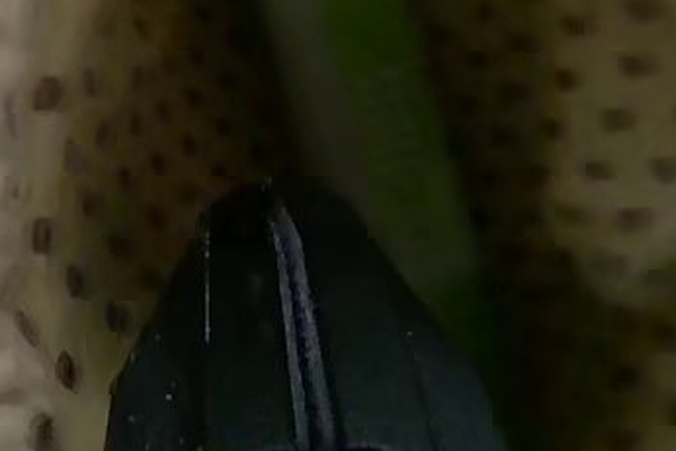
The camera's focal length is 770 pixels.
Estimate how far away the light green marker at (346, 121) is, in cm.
12.5
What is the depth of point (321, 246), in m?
0.073
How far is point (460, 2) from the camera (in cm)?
12.1
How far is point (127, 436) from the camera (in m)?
0.060
